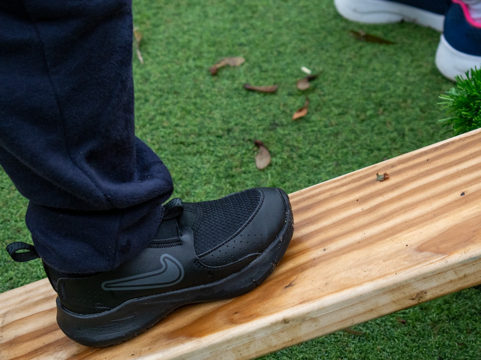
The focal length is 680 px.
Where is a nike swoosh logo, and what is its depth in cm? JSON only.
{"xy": [149, 278], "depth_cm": 52.4}
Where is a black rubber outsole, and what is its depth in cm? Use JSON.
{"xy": [170, 301], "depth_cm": 53.8}
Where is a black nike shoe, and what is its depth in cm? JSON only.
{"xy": [176, 266], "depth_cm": 52.5}
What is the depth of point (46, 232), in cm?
48.9
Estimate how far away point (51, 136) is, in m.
0.439
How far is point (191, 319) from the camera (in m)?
0.548
